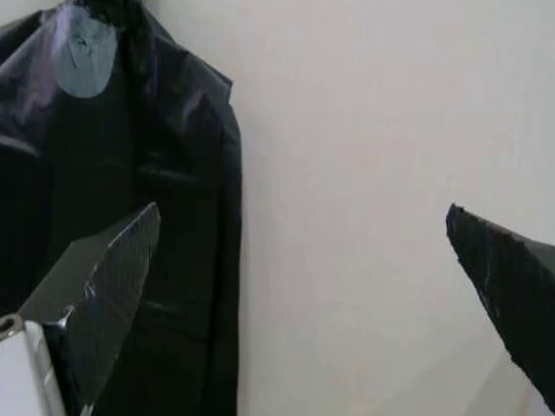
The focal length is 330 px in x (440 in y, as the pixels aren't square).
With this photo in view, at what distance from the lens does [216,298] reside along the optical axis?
1.132 ft

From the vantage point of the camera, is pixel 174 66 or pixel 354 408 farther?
pixel 354 408

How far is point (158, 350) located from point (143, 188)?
13.0cm

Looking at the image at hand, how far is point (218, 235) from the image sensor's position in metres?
0.332

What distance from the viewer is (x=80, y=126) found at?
32.0cm

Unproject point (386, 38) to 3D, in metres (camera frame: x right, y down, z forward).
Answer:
(0.112, -0.131, 0.346)

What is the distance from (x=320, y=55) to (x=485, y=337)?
12.57 inches

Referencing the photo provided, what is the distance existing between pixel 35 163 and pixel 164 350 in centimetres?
19.4

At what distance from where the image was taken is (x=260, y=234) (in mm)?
383

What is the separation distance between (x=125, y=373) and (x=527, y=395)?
1.585 ft

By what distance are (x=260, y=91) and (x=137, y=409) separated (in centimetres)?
29.3

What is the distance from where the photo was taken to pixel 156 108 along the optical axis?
1.043ft

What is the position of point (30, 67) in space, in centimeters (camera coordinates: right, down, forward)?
(-24.1, -10.3, 31.4)

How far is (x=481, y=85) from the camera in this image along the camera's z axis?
0.356m

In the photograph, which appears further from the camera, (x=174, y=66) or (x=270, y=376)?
(x=270, y=376)

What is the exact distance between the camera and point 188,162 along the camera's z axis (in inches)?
12.71

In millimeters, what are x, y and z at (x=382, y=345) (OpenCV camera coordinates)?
(127, 125, 409)

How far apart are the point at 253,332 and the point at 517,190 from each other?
32.3cm

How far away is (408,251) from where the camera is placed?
1.272ft

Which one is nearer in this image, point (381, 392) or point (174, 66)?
point (174, 66)

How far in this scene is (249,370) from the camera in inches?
16.35
